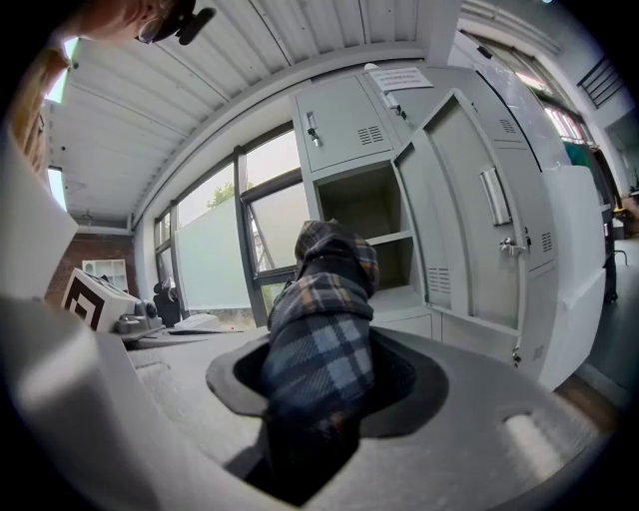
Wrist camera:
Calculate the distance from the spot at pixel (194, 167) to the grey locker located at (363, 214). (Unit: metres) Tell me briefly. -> About 2.25 m.
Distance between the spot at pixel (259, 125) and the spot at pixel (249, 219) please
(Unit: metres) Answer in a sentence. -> It comes to 1.03 m.
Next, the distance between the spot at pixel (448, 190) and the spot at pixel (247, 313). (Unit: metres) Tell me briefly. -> ~1.88 m
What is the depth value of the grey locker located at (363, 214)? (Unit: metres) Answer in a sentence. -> It's 0.79 m away.
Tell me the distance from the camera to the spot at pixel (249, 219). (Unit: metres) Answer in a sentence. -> It's roughly 1.46 m from the lens.
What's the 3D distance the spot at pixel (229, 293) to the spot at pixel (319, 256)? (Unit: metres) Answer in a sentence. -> I get 1.92 m.
